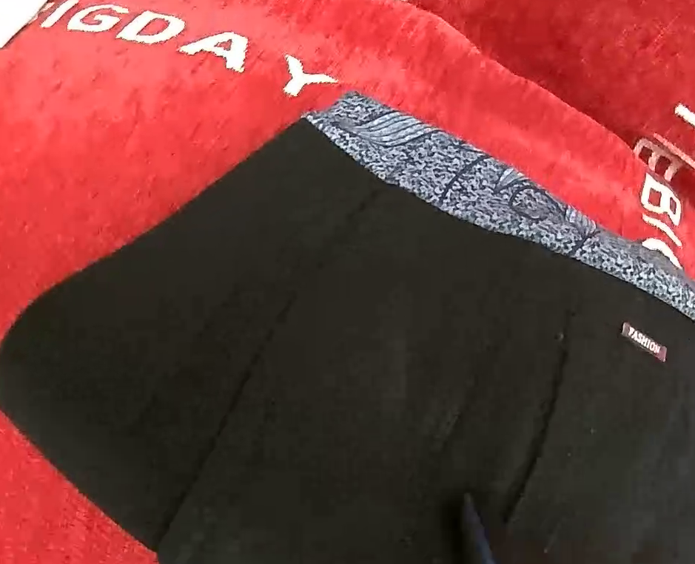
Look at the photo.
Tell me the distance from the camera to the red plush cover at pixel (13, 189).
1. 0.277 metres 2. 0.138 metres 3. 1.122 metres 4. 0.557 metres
2
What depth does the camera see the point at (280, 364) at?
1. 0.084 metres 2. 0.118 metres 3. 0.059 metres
2
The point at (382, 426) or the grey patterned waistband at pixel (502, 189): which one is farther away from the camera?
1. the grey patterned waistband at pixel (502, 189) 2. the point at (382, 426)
1
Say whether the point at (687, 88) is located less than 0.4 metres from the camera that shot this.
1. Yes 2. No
1
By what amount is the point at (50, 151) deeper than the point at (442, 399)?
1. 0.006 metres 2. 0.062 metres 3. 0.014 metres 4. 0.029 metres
4
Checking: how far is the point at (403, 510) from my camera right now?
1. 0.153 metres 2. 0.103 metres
2
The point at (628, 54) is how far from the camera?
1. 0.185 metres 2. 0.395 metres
1
